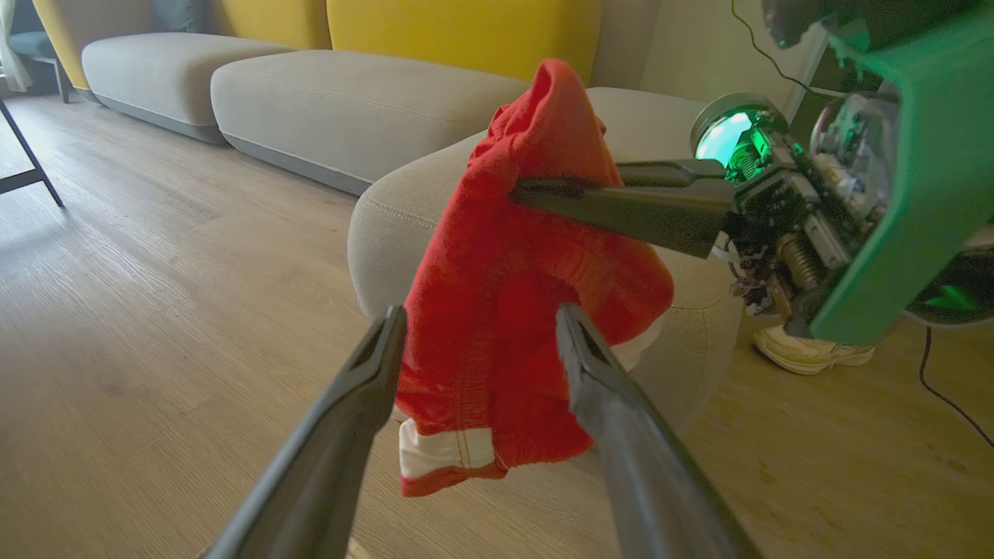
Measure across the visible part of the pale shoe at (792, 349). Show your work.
True size ≈ 23.6 cm
Opposite edges: (753, 341), (860, 365)
Apparent size = √((860 - 753)² + (365 - 341)²) = 110 px
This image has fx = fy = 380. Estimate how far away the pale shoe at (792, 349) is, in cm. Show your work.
Distance = focal length × true size / apparent size = 380 × 23.6 / 110 = 81.5 cm
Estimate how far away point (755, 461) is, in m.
0.61
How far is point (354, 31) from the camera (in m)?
1.55
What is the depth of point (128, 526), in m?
0.49
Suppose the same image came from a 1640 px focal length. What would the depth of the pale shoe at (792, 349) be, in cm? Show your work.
Distance = focal length × true size / apparent size = 1640 × 23.6 / 110 = 351.9 cm
